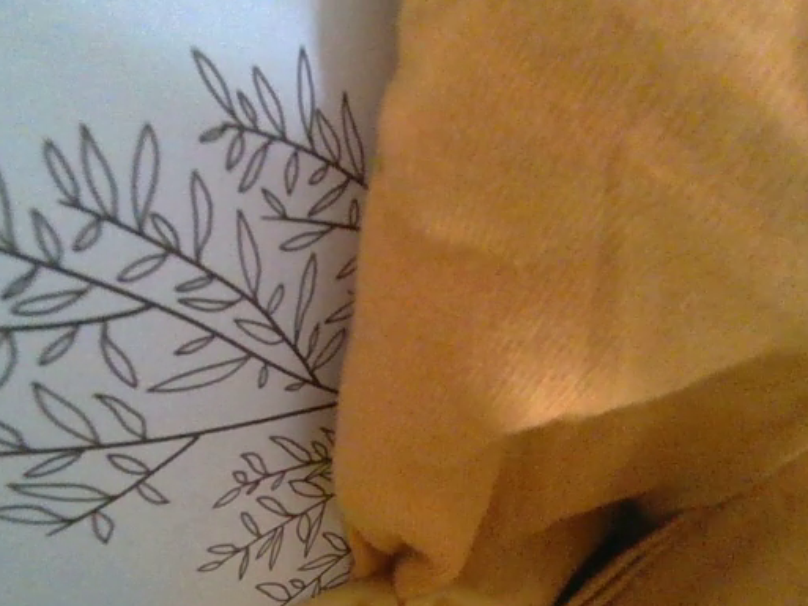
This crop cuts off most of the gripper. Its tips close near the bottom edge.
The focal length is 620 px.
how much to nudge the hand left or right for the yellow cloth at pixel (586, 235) 1.7 cm right
